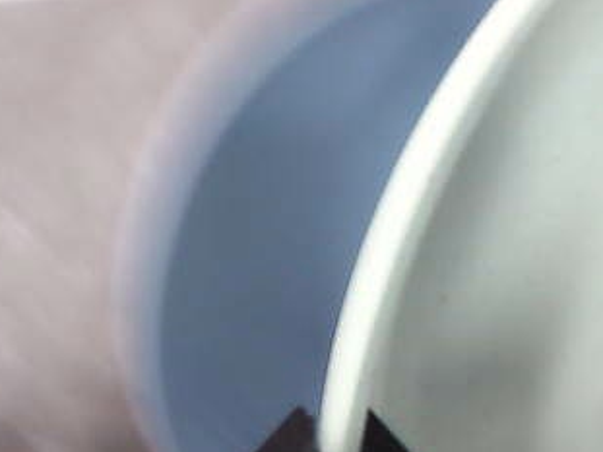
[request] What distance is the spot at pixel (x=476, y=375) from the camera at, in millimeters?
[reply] 141 mm from the camera.
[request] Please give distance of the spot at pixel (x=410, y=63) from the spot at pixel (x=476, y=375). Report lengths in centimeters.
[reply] I'd say 16.4 cm.
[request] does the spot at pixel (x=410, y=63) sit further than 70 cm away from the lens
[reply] no
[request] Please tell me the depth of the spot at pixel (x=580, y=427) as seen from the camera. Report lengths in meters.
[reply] About 0.157 m.
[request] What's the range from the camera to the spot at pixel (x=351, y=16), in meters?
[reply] The camera is 0.262 m from the spot at pixel (x=351, y=16).
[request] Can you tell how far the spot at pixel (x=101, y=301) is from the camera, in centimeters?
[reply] 51.2 cm.
